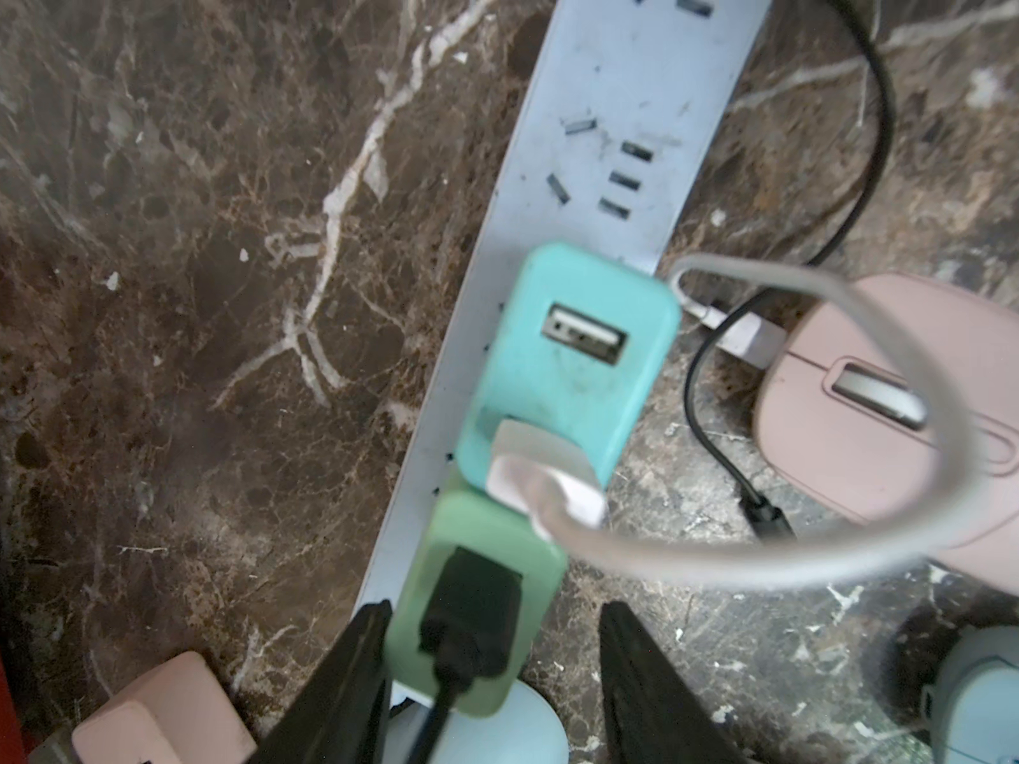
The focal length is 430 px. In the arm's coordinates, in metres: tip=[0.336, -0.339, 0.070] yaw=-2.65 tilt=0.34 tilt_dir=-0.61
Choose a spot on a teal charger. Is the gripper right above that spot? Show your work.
Teal charger: at (570, 371)
Going straight down, the gripper lands at: (494, 623)
Gap right in the image ≈ 0.015 m
Gap up in the image ≈ 0.056 m
Image right, in the arm's axes = (cos(yaw), sin(yaw)) = (cos(-2.65), sin(-2.65)) = (-0.882, -0.472)
Image up, in the arm's axes = (-sin(yaw), cos(yaw)) = (0.472, -0.882)
Move = gap right × image right + gap up × image up = 0.015 × (-0.882, -0.472) + 0.056 × (0.472, -0.882) = (0.013, -0.056) m
New position = tip + move = (0.336, -0.339) + (0.013, -0.056) = (0.349, -0.395) m
Length of the move = √(0.013² + (-0.056)²) = 0.057 m
Lined up (within 0.02 m)? 0.057 ≥ 0.02, so no
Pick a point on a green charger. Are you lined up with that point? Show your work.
Green charger: at (539, 586)
Going straight down, the gripper lands at: (494, 623)
Gap right in the image ≈ 0.010 m
Gap up in the image ≈ 0.022 m
Image right, in the arm's axes = (cos(yaw), sin(yaw)) = (cos(-2.65), sin(-2.65)) = (-0.882, -0.472)
Image up, in the arm's axes = (-sin(yaw), cos(yaw)) = (0.472, -0.882)
Move = gap right × image right + gap up × image up = 0.010 × (-0.882, -0.472) + 0.022 × (0.472, -0.882) = (0.002, -0.024) m
New position = tip + move = (0.336, -0.339) + (0.002, -0.024) = (0.338, -0.363) m
Length of the move = √(0.002² + (-0.024)²) = 0.024 m
Lined up (within 0.02 m)? 0.024 ≥ 0.02, so no
